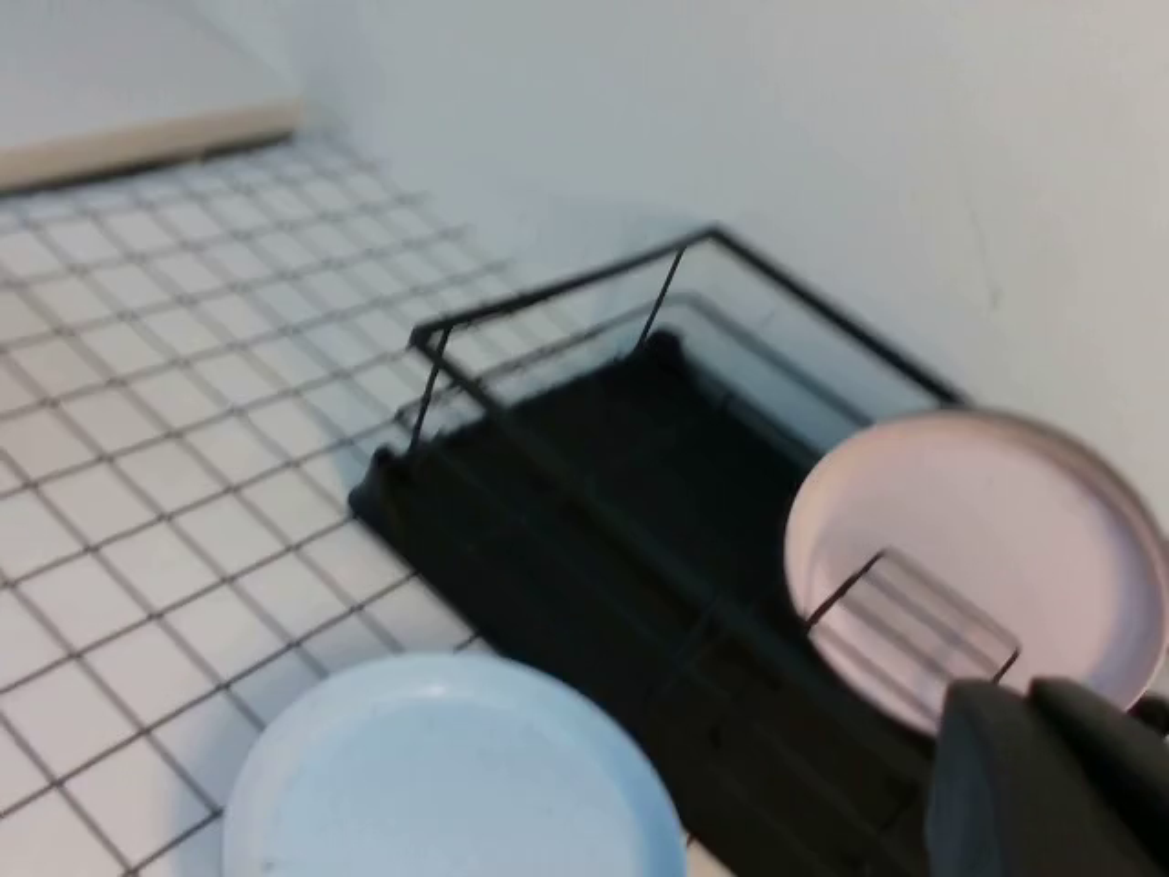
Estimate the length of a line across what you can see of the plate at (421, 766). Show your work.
Real size ≈ 16.9 cm
Edges: (245, 765), (649, 765)
Size in the image = 649 − 245 = 404 px
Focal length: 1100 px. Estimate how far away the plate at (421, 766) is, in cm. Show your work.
Depth = focal length × real size / size in the image = 1100 × 16.9 / 404 = 46.0 cm
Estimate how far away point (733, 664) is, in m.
0.547
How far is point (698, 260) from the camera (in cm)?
75.2
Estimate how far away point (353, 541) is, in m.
0.556
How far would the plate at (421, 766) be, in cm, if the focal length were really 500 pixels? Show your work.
Depth = focal length × real size / size in the image = 500 × 16.9 / 404 = 20.9 cm
